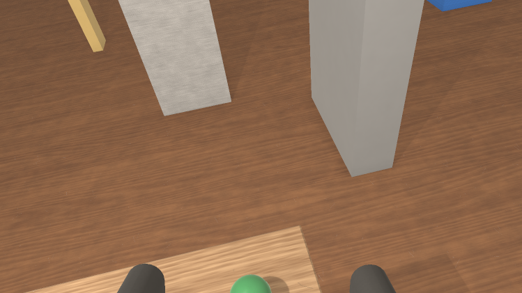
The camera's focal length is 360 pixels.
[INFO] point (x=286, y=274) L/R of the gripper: Right.
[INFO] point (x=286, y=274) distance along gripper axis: 23.6 centimeters.
